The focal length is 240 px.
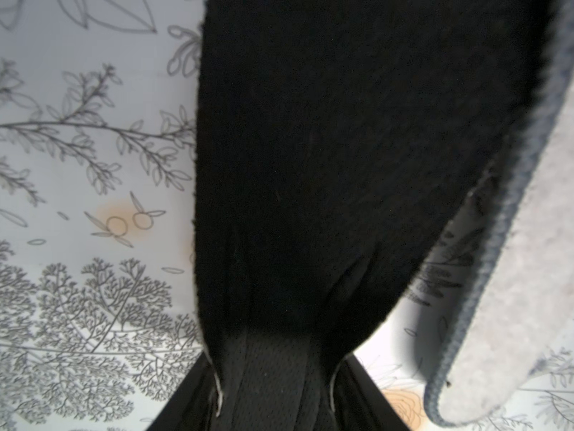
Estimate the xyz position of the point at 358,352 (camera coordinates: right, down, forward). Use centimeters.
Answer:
(3.1, 5.6, 10.7)

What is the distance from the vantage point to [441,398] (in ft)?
0.361

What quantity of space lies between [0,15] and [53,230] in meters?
0.056

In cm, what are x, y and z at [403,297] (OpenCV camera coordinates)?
(4.6, 3.0, 9.8)

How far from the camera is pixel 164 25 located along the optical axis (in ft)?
0.201

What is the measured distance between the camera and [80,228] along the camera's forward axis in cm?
7.7

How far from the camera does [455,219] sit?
0.084m

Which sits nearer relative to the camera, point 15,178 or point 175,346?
point 15,178

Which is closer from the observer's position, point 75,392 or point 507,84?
point 507,84

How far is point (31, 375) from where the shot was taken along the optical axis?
96 millimetres

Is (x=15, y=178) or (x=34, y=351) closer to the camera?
(x=15, y=178)

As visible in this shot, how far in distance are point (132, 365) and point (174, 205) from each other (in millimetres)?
72

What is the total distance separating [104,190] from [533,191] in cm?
12.4

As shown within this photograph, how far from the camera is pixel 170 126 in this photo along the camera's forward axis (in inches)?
2.74

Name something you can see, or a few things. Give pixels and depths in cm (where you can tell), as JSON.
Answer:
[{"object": "grey insole", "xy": [539, 223], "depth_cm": 7.5}, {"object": "black insole", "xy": [334, 149]}]

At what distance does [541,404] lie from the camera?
0.130 meters

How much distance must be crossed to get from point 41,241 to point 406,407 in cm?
16.9

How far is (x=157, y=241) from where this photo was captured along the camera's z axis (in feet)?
0.267
